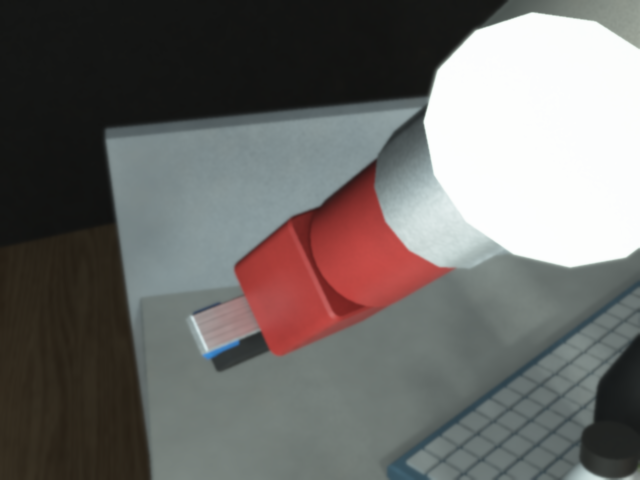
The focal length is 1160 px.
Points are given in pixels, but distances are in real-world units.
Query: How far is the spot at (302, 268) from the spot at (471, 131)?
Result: 4.9 inches
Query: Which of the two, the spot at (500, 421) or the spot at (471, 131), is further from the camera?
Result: the spot at (500, 421)
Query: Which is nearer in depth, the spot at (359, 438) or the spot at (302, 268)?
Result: the spot at (302, 268)
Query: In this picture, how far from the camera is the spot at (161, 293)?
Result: 40.1 inches
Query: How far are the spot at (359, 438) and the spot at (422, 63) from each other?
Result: 90.8 inches
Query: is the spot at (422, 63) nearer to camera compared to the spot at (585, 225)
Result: no
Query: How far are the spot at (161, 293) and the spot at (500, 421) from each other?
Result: 13.3 inches
